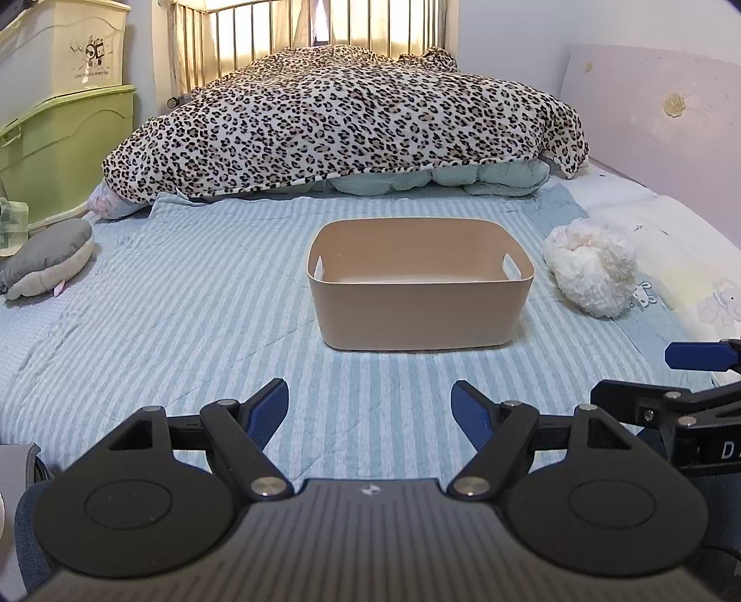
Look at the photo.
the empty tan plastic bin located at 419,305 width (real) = 11 in
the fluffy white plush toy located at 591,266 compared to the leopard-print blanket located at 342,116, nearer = The fluffy white plush toy
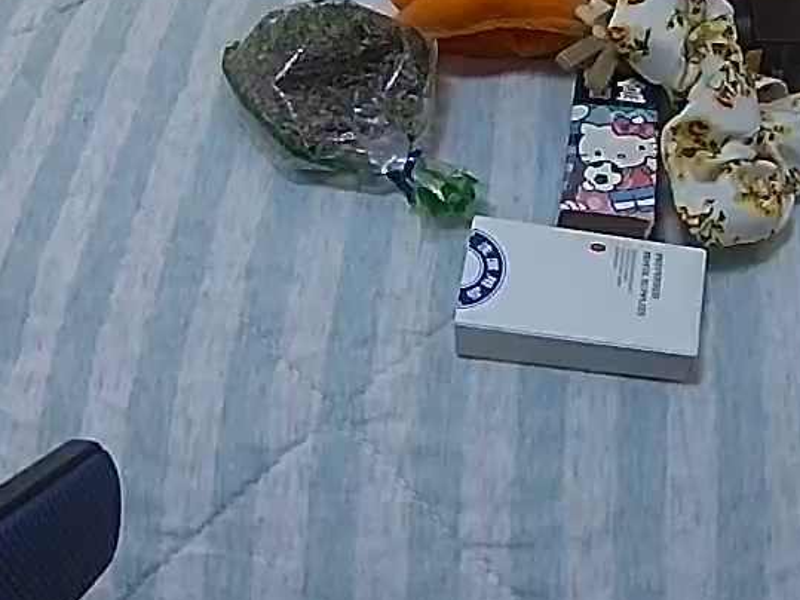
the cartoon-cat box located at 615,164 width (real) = 1 in
